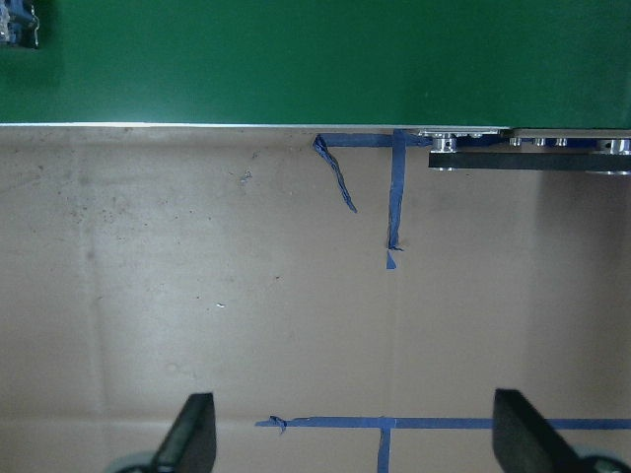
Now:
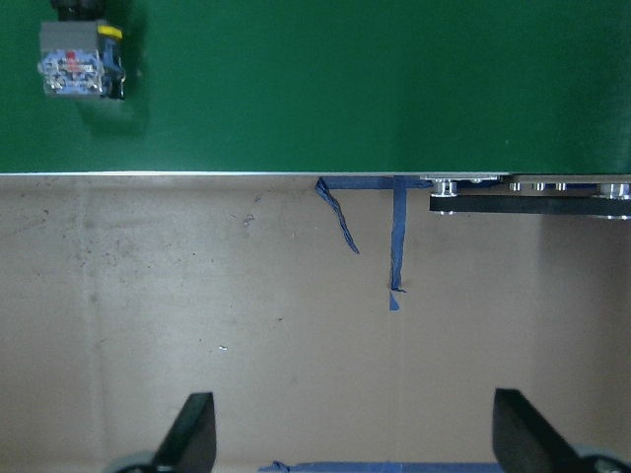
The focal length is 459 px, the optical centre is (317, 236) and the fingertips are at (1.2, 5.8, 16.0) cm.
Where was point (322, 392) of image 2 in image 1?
[319, 349]
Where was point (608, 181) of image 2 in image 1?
[609, 136]
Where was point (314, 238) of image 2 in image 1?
[311, 197]
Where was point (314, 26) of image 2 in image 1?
out of view
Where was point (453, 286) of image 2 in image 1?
[450, 245]
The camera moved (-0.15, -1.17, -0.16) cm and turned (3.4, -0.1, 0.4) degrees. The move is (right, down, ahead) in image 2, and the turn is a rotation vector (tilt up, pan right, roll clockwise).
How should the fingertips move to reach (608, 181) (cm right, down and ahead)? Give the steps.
In image 1: (609, 136)
Lens distortion: small
Without the rotation = (609, 136) rotated by (-3.4, 0.1, -0.4) degrees = (606, 162)
Shift in y = 162 - 181 = -19 px
Pixels from centre = 162 - 236 = -74 px
Depth = (focal length * move down - pixels from centre * move ahead) / shift = (459 * (-1.17) - (-74) * (-0.16)) / (-19) = (-537.03 - 11.84) / (-19) = -548.87 / (-19) = 28.9 cm
Right of the camera = (x - centre x) * depth / focal length = (608 - 317) * 28.9 / 459 = 18.3 cm
Down from the camera = (y - centre y) * depth / focal length = (181 - 236) * 28.9 / 459 = -3.5 cm
From the fingertips = (right, down, depth) - fingertips = (18.3, -3.5, 28.9) - (1.2, 5.8, 16.0) = (17.1, -9.3, 12.9) cm
Between the fingers? no
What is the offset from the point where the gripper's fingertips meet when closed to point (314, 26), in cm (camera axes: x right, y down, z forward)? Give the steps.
In image 1: out of view, so can't triangulate
Depth ≈ 27.3 cm
Right of the camera = (x - centre x) * depth / focal length = (314 - 317) * 27.3 / 459 = -0.2 cm
Down from the camera = (y - centre y) * depth / focal length = (26 - 236) * 27.3 / 459 = -12.5 cm
From the fingertips = (right, down, depth) - fingertips = (-0.2, -12.5, 27.3) - (1.2, 5.8, 16.0) = (-1.4, -18.3, 11.3) cm
Between the fingers? no
